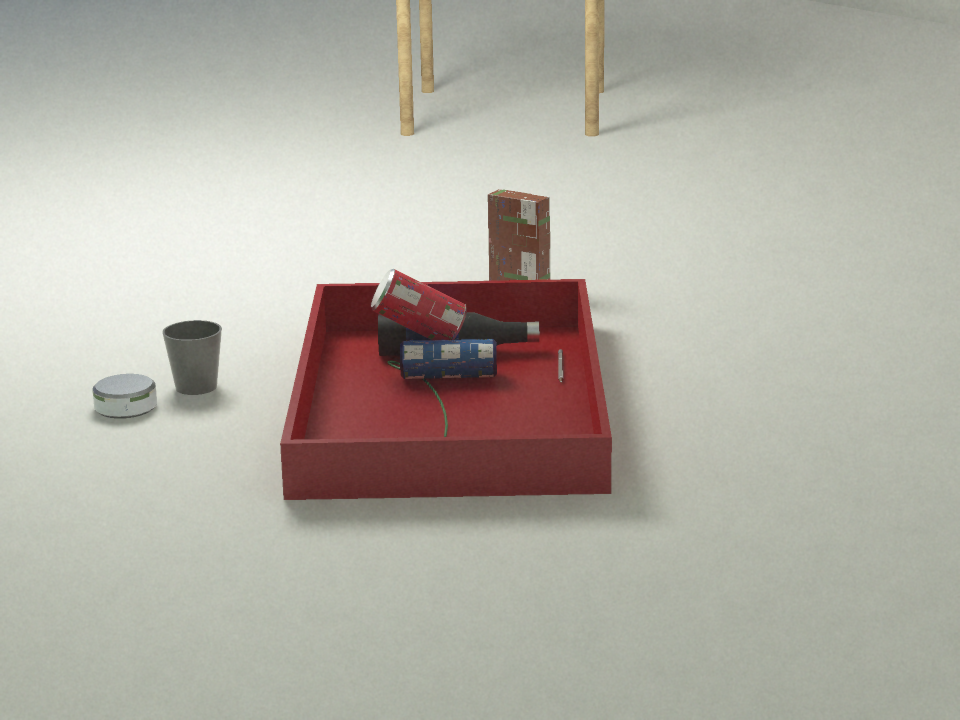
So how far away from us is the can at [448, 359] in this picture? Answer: about 2.73 metres
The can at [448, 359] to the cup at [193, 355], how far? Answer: about 0.35 metres
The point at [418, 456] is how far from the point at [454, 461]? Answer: about 0.04 metres
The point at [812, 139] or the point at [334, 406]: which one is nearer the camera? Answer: the point at [334, 406]
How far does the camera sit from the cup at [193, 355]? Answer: about 2.70 metres
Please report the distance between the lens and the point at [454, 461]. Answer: about 2.39 metres
